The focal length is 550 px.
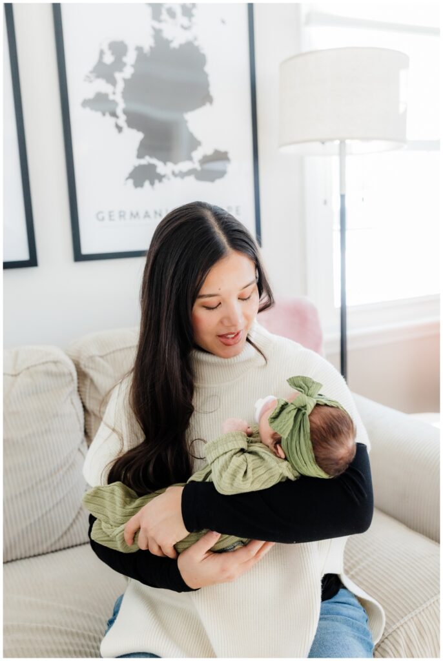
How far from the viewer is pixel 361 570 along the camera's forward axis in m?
1.32

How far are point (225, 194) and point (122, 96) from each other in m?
0.49

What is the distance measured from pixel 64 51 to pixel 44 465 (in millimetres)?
1264

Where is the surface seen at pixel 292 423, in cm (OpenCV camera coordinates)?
(10, 13, 78)

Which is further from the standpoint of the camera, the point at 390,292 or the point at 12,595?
the point at 390,292

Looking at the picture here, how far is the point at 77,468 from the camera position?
59.7 inches

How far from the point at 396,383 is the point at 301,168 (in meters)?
1.13

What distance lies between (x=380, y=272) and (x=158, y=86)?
4.25 feet

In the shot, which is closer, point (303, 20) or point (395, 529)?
point (395, 529)

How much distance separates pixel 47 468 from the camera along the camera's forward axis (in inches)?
57.9

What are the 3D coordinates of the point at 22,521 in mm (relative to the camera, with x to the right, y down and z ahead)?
(-518, 498, 1430)

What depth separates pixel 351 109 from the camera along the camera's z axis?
169cm

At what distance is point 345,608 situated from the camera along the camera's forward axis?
1.04 m

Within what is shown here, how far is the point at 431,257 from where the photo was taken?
8.78 feet

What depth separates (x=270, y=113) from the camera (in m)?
2.09

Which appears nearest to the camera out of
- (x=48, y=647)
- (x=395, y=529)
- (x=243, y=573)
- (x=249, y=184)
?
(x=243, y=573)

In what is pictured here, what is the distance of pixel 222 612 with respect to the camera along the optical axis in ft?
3.06

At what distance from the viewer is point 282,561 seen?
956mm

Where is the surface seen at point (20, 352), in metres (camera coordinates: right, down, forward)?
(-0.56, 0.06, 1.54)

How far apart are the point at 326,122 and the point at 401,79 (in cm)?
29

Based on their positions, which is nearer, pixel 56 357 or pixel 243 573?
pixel 243 573

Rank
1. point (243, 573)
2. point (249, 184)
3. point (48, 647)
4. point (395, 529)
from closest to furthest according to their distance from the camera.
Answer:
point (243, 573) < point (48, 647) < point (395, 529) < point (249, 184)

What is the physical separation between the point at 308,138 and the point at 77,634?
1.49m
